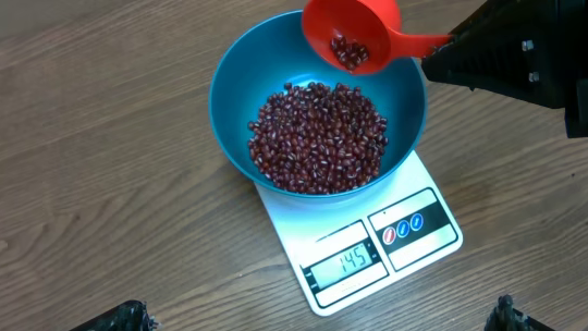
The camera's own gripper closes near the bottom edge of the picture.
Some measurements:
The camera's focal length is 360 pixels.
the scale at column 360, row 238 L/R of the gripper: Right.
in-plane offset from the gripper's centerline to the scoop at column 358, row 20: Right 2.3 cm, then up 7.4 cm.
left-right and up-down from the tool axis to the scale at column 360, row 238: Right 3.4 cm, then down 10.3 cm.
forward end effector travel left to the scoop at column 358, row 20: 17.4 cm.
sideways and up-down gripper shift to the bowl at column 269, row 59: Left 4.8 cm, then up 4.3 cm.
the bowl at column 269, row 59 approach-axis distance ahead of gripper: 27.1 cm.
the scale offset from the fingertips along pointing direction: 20.0 cm.
